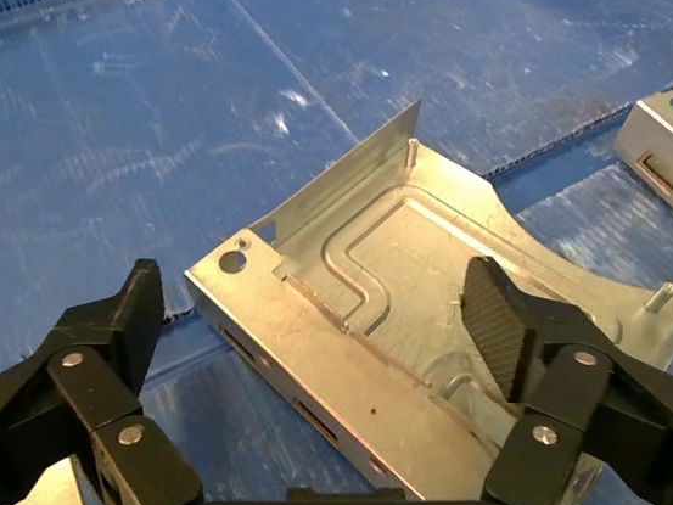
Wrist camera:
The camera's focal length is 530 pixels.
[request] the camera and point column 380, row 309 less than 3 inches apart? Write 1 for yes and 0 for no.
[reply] 0
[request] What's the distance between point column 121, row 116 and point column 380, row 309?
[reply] Approximately 5.7 inches
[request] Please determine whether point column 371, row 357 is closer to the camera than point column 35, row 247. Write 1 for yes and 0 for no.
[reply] 1
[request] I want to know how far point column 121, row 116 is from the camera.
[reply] Approximately 8.8 inches
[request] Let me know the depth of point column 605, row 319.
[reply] Approximately 6.7 inches
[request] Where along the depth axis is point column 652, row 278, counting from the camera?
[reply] Approximately 7.2 inches
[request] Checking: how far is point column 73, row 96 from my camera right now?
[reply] Approximately 9.1 inches
